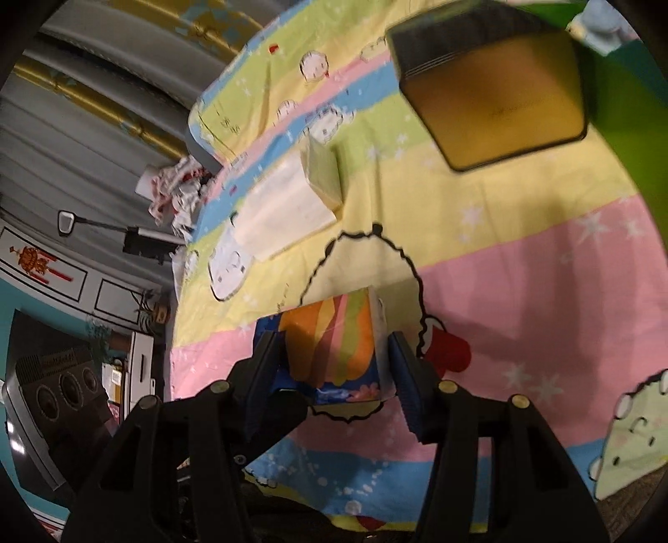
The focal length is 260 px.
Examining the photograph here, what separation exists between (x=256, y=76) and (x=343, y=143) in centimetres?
40.1

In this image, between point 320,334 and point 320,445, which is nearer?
point 320,334

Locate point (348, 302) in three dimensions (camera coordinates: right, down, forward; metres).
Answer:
(0.006, 0.013, 0.114)

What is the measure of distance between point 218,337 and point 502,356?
331mm

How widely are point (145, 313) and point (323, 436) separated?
8.116ft

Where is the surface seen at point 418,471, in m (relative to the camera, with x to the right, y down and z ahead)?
(0.047, 0.113, 0.108)

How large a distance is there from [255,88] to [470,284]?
2.043ft

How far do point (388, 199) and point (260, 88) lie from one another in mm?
514

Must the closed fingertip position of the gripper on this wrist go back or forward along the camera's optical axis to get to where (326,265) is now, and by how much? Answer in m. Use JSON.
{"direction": "forward", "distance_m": 0.099}

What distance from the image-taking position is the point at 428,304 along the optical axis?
152 millimetres

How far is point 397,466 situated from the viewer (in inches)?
4.61

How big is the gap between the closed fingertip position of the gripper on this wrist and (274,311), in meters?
0.145

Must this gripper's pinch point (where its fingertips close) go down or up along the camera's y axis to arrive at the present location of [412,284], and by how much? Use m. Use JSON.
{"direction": "up", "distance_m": 0.029}

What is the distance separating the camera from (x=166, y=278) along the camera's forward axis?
71.12 inches

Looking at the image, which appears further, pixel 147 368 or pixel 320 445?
pixel 147 368

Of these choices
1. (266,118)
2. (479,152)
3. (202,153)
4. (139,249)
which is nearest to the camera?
(479,152)

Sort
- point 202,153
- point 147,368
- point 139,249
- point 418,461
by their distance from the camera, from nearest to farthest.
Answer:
point 418,461 < point 202,153 < point 139,249 < point 147,368

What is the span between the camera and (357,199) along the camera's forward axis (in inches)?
9.03

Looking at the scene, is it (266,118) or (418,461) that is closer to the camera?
(418,461)

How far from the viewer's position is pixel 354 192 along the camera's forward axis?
0.775 ft

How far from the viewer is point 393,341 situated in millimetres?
105

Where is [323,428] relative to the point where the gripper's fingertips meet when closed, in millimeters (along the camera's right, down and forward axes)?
(-10, 74, 30)

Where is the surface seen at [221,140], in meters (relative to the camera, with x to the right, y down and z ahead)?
(-0.309, -0.360, 0.581)

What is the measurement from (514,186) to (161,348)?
2.438 meters

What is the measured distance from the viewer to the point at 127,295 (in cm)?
184.1

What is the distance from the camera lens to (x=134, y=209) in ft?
4.042

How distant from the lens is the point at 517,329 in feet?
0.357
